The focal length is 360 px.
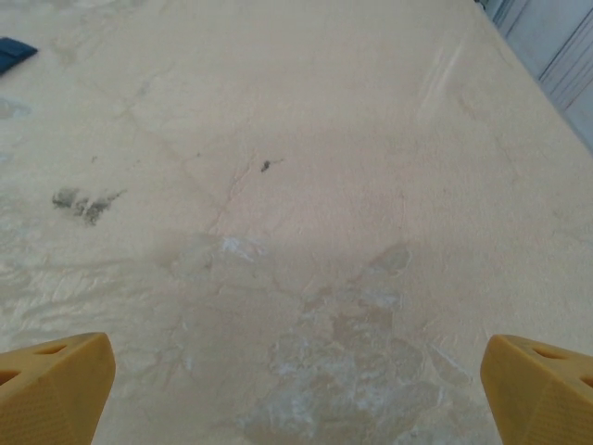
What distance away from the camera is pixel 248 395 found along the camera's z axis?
0.144 metres

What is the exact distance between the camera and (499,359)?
0.285ft

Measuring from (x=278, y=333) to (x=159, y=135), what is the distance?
13.5 cm

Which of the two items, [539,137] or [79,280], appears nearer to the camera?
[79,280]

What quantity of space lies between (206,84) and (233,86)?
1.8cm

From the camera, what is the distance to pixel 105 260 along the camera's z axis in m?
0.168

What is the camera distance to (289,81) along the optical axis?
25.1 cm

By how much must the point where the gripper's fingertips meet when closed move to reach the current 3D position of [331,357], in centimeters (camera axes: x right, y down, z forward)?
(1.3, 2.3, 6.2)

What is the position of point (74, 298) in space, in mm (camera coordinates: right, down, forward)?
(-98, 34, 157)

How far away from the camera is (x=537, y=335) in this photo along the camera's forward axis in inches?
6.69

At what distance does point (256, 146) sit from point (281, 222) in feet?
0.180

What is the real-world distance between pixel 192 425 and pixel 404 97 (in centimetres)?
23.2

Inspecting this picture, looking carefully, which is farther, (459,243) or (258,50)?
(258,50)

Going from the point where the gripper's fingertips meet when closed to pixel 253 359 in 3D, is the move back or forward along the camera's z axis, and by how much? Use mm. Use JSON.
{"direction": "forward", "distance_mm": 58}

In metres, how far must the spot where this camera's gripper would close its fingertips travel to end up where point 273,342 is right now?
0.066

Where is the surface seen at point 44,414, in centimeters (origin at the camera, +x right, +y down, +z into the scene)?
(-5.1, 3.8, 7.1)

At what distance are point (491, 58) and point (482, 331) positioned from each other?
22.7 cm

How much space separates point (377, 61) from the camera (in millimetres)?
273

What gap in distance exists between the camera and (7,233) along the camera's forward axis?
171 millimetres

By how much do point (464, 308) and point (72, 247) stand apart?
0.189 meters

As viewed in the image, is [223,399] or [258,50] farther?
[258,50]

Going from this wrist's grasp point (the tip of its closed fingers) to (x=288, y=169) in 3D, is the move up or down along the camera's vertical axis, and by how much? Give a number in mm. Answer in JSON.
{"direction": "up", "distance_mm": 66}

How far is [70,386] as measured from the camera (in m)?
0.079

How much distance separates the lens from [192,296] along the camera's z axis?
0.164m

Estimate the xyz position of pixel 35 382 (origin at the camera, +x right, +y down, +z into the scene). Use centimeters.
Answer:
(-5.0, 3.1, 6.9)
